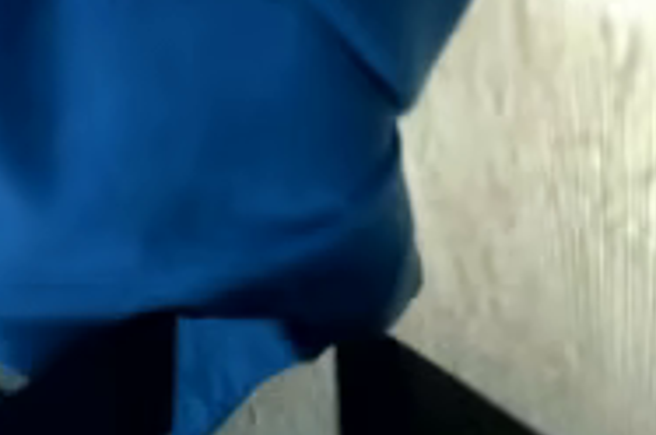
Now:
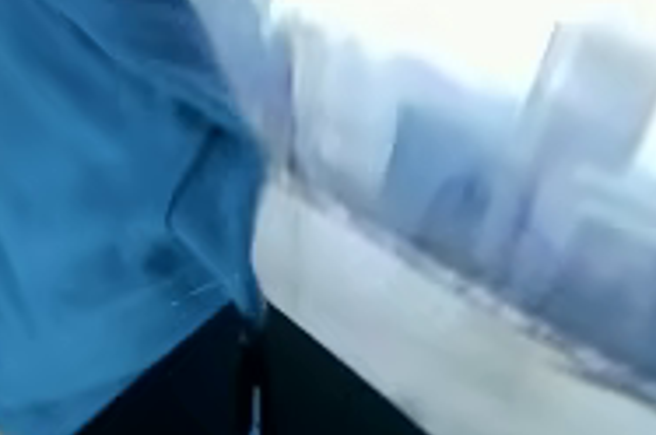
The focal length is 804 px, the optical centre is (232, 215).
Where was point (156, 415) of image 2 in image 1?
on the gripper
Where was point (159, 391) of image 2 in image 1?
on the gripper
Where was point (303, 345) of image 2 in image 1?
on the gripper
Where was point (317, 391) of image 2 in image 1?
on the gripper
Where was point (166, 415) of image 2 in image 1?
on the gripper
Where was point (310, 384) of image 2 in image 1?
on the gripper
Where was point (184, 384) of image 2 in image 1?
on the gripper
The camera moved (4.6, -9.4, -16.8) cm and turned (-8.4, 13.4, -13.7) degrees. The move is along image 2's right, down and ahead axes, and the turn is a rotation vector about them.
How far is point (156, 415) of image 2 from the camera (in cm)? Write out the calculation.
In image 1: it moves with the camera, so can't triangulate
Depth ≈ 11.1 cm
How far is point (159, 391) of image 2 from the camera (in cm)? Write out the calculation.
In image 1: it moves with the camera, so can't triangulate
Depth ≈ 11.9 cm
